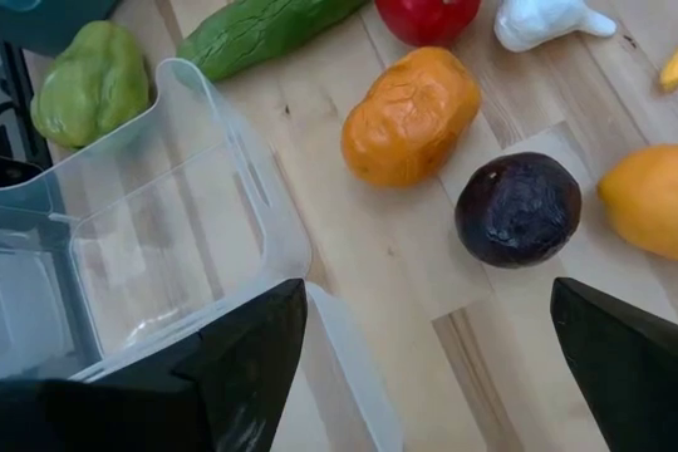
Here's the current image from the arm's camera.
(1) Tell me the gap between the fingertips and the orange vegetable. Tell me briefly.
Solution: Around 13.7 centimeters, I'd say.
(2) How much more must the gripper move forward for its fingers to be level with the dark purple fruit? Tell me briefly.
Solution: Roughly 9.8 centimeters ahead of the tips.
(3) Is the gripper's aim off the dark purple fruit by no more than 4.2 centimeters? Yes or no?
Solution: no
